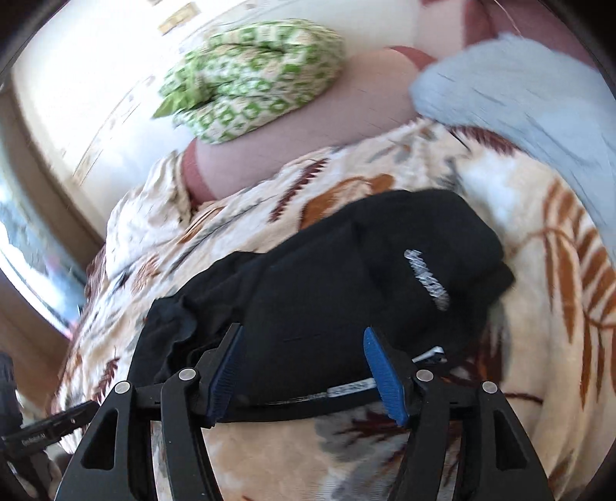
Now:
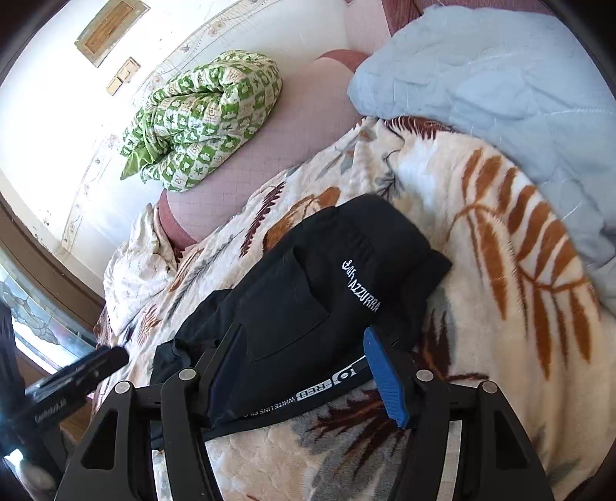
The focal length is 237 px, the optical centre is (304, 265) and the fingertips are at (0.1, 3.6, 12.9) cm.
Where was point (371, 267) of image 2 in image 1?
[447, 262]
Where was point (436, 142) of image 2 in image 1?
[513, 159]
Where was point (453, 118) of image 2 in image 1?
[527, 143]
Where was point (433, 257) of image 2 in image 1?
[502, 268]
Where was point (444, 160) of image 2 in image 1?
[526, 178]
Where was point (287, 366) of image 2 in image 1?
[324, 354]
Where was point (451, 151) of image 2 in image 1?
[531, 172]
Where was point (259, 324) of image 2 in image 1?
[295, 298]
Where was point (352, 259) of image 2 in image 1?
[421, 250]
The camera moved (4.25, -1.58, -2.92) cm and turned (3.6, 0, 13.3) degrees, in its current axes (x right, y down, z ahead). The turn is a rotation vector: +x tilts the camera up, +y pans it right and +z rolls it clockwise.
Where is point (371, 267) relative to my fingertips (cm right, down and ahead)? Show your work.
Same point in image 1: (447, 262)
Lens distortion: too large to triangulate
Estimated depth ≈ 16.5 cm
Right of the camera = (x - centre x) · depth / focal length = (371 - 304) · 16.5 / 237 = 4.7 cm
Down from the camera = (y - centre y) · depth / focal length = (267 - 265) · 16.5 / 237 = 0.1 cm
From the fingertips = (right, down, depth) - fingertips = (4.7, 0.1, 16.5) - (0.1, 3.6, 12.9) = (4.6, -3.5, 3.6) cm
Would closing now pinch that exact spot? no
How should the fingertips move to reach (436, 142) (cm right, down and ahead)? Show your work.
Same point in image 1: (513, 159)
Lens distortion: too large to triangulate
Estimated depth ≈ 16.8 cm
Right of the camera ≈ 11.9 cm
Down from the camera ≈ -11.2 cm
From the fingertips = (right, down, depth) - fingertips = (11.9, -11.2, 16.8) - (0.1, 3.6, 12.9) = (11.8, -14.8, 3.9) cm
Would closing now pinch that exact spot? no
